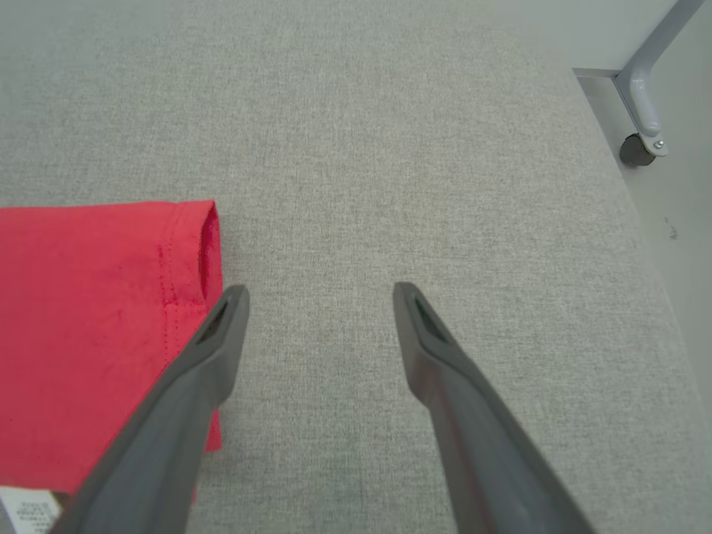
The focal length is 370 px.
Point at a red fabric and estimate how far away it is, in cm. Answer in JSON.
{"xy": [18, 312], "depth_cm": 15.1}
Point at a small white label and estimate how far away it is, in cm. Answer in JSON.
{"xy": [31, 506], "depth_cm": 14.3}
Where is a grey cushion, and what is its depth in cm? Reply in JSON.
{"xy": [381, 130], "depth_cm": 22.6}
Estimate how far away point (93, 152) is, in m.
0.207
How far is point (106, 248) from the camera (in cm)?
15.6
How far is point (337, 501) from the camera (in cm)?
15.0
